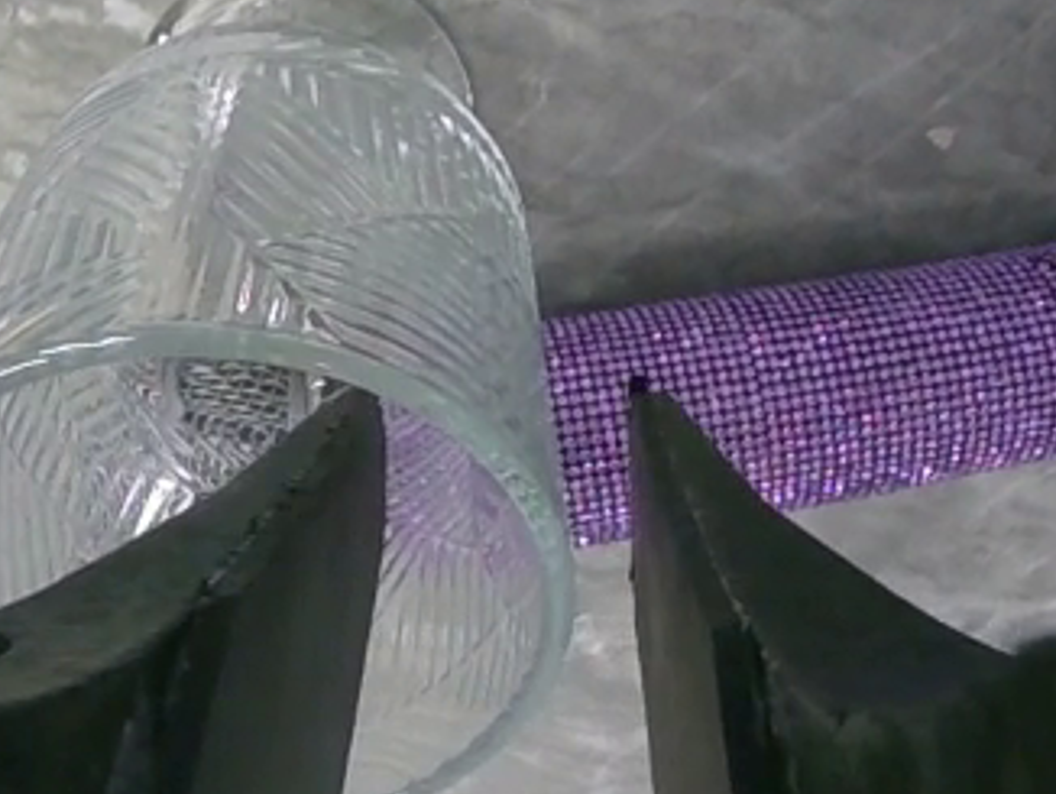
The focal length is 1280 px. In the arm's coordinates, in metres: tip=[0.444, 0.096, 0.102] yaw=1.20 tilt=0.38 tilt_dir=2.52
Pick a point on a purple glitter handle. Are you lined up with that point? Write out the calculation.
Purple glitter handle: pixel (882, 380)
Spot straight below the gripper: (503, 409)
Error right in the picture ≈ 0.065 m
Error up in the picture ≈ -0.035 m, after correcting for the viewing angle (in raw pixels, the point is above the landing spot)
Picture right, in the arm's axes = (cos(yaw), sin(yaw)) = (cos(1.20), sin(1.20)) = (0.362, 0.932)
Picture up, in the arm's axes = (-sin(yaw), cos(yaw)) = (-0.932, 0.362)
Move = error right · picture right + error up · picture up = 0.065 · (0.362, 0.932) + (-0.035) · (-0.932, 0.362) = (0.056, 0.048) m
Goal = tip + move = (0.444, 0.096) + (0.056, 0.048) = (0.500, 0.144) m
Length of the move = √(0.056² + 0.048²) = 0.074 m
Lined up (within 0.02 m)? 0.074 ≥ 0.02, so no
